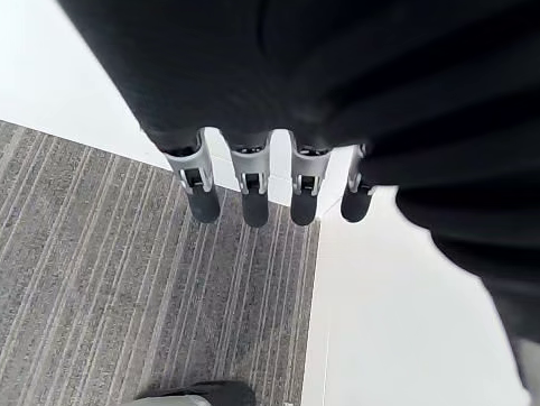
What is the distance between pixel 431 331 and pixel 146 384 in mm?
452

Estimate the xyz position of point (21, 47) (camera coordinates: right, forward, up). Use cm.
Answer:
(-33.6, 49.9, 20.9)

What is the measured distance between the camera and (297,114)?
0.084 metres

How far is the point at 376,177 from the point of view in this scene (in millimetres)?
87

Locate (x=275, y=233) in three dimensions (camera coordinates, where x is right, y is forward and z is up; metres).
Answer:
(0.011, 0.693, -0.064)

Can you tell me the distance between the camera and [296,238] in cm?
70.0

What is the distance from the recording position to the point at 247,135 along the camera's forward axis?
0.333ft

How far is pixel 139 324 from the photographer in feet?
1.885

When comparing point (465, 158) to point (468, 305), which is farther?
point (468, 305)

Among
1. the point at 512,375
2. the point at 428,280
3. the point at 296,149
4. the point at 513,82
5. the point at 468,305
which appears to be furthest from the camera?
the point at 428,280

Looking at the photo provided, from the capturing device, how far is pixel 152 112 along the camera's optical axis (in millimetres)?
89

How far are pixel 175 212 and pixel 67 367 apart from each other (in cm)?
29.9

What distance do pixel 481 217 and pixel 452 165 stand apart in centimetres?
1.3

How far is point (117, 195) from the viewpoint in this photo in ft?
2.133

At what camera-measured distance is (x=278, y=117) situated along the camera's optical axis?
8.8cm

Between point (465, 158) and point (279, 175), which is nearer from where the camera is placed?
point (465, 158)

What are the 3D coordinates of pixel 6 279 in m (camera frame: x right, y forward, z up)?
(-0.415, 0.558, -0.123)

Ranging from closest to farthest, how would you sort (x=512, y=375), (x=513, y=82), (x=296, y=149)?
(x=513, y=82)
(x=296, y=149)
(x=512, y=375)

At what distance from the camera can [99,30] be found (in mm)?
66

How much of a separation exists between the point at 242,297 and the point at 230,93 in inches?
23.10

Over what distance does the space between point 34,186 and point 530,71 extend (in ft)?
2.388

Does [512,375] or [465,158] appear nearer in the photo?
[465,158]

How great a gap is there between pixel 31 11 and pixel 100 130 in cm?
22.2
